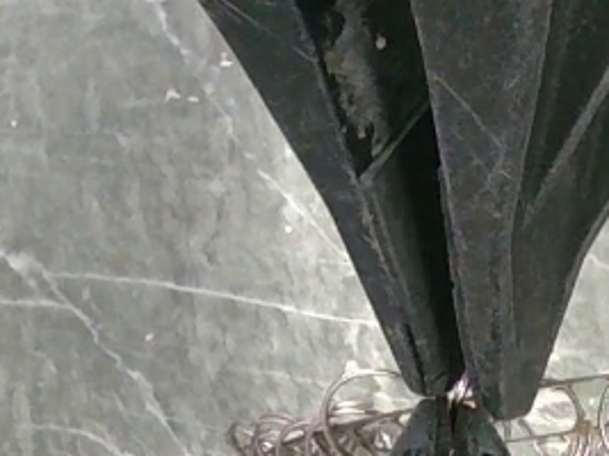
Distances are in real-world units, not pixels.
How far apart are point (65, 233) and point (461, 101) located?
0.55 m

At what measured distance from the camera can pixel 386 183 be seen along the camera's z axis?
121 mm

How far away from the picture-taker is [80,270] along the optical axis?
0.60m

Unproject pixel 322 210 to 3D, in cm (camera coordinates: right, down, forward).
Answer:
(1.3, -1.0, 56.6)

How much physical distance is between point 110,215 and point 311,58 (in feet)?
1.70

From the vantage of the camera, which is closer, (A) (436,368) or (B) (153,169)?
(A) (436,368)

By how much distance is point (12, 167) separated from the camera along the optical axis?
64.8 cm

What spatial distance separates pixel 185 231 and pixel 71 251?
78 mm

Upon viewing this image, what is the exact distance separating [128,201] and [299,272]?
13.0 cm

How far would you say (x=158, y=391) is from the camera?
55.9 cm

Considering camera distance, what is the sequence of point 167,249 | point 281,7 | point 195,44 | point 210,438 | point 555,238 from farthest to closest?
1. point 195,44
2. point 167,249
3. point 210,438
4. point 555,238
5. point 281,7

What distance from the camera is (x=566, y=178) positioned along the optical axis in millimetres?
130

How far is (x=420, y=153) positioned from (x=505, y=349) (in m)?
0.03

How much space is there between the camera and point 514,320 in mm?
126

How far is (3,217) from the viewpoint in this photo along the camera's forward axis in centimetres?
63.6

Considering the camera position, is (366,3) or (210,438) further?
(210,438)

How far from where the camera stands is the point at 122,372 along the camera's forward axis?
570 mm

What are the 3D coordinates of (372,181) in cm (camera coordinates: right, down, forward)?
(0.9, -0.6, 11.8)

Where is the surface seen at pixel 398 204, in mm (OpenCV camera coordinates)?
(13, -3, 124)

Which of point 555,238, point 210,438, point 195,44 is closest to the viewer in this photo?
point 555,238

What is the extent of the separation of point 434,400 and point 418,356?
1.1cm

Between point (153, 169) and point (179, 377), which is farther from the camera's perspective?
point (153, 169)

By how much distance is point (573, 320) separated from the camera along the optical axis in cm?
49.4
